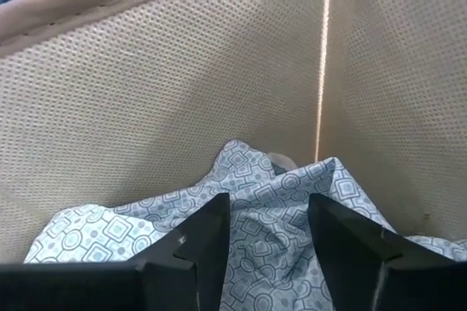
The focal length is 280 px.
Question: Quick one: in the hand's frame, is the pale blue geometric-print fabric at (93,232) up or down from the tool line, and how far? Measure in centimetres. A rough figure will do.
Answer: 2 down

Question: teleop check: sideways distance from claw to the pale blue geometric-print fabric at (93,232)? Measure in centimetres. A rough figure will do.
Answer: 8 left

